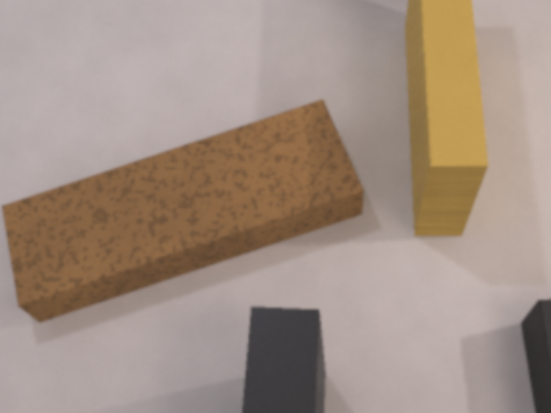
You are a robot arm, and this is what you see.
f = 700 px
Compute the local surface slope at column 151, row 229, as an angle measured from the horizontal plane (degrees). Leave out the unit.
0
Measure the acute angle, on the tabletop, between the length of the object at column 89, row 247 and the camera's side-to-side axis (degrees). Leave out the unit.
18
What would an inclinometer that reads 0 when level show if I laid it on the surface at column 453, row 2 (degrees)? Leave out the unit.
0
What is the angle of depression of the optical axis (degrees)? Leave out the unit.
63
